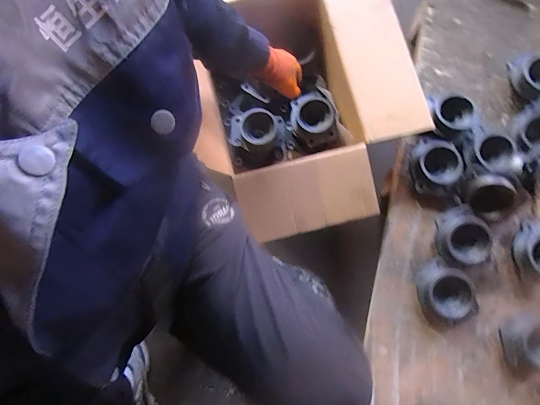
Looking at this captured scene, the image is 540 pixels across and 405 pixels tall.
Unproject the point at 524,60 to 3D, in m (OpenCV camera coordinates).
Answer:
(0.577, -0.321, 0.758)

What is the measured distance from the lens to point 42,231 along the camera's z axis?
0.170 meters

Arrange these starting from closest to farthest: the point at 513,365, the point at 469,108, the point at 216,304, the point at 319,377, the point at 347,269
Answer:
the point at 319,377 < the point at 216,304 < the point at 513,365 < the point at 469,108 < the point at 347,269

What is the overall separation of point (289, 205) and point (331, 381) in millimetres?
367

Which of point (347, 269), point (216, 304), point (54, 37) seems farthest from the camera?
point (347, 269)

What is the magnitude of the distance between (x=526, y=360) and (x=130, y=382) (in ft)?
2.596

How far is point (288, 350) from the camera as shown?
0.336 m

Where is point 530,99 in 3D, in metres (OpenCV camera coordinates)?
(0.573, -0.227, 0.735)

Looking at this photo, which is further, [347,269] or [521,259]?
[347,269]

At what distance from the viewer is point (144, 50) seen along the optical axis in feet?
0.661

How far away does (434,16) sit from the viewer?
2.673 ft

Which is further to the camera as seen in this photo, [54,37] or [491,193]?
[491,193]

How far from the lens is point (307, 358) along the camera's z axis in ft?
1.100

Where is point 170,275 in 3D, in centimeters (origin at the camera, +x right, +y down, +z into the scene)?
(-10.0, 7.3, 33.6)

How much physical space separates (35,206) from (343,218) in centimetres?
55.6

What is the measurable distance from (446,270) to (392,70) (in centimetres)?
42.2

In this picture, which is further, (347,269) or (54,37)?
(347,269)

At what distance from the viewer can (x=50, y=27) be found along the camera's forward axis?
178mm

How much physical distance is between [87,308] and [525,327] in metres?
0.773

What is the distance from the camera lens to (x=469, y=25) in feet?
2.686

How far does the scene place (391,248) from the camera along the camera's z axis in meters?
0.726

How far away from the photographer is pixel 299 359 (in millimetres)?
333

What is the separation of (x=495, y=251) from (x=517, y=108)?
0.331m
